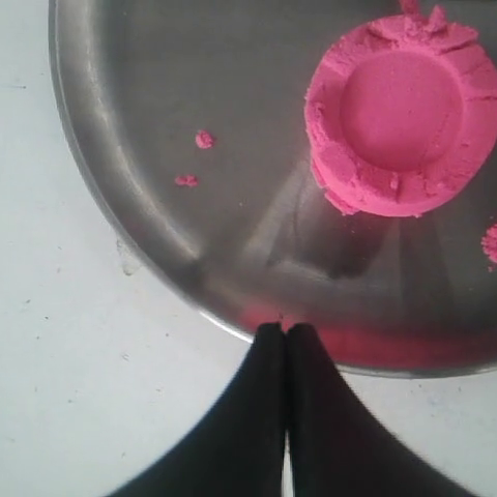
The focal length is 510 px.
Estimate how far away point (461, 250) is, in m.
0.18
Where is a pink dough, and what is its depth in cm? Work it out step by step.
Location: (404, 104)
Opposite edges: (357, 27), (444, 201)
Size in pixels = sqrt((444 - 357)^2 + (201 - 27)^2) = 195 px
Physical size ≈ 6.3 cm
Distance = focal length * physical size / size in pixels = 510 * 6.3 / 195 = 16.5 cm
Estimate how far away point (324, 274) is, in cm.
19.2
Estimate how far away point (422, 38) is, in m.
0.16
